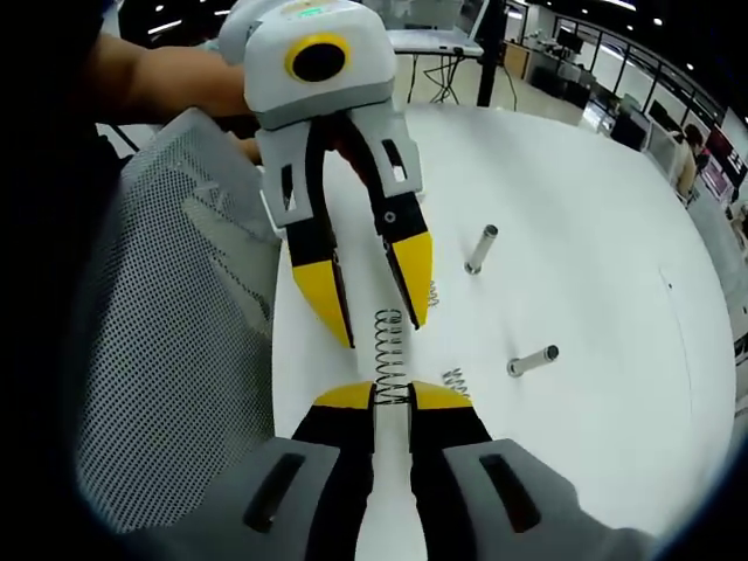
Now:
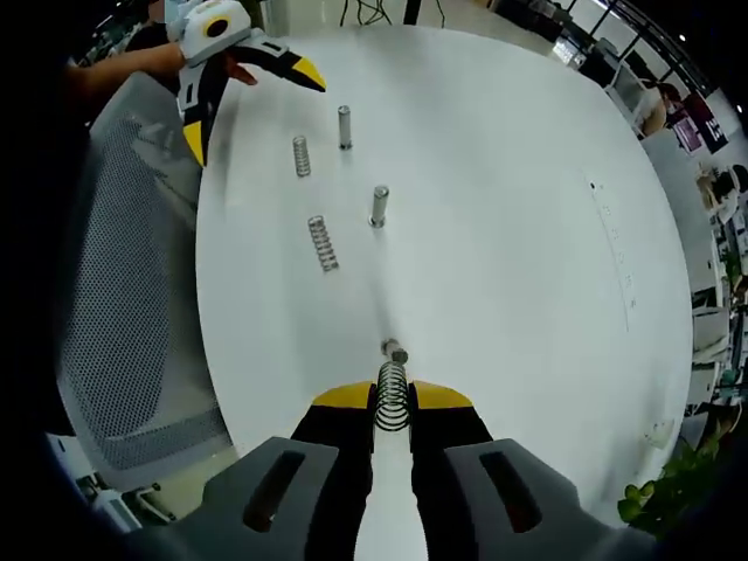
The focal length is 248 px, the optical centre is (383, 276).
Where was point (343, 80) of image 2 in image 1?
[448, 171]
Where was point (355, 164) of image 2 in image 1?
[488, 290]
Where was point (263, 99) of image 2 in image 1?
[356, 181]
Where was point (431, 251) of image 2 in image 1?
[564, 394]
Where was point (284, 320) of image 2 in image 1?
[406, 480]
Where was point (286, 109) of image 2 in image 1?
hidden
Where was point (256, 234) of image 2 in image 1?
[369, 373]
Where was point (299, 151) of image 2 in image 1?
hidden
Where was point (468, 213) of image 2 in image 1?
[591, 345]
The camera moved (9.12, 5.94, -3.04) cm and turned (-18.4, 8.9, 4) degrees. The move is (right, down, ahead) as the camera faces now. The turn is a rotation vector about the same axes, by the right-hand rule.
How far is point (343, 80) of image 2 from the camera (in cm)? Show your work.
Match in image 1: (448, 171)
Lens distortion: too large to triangulate
Depth ≈ 28.4 cm
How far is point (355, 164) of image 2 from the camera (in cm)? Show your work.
Match in image 1: (488, 290)
Lens distortion: too large to triangulate
Depth ≈ 25.0 cm
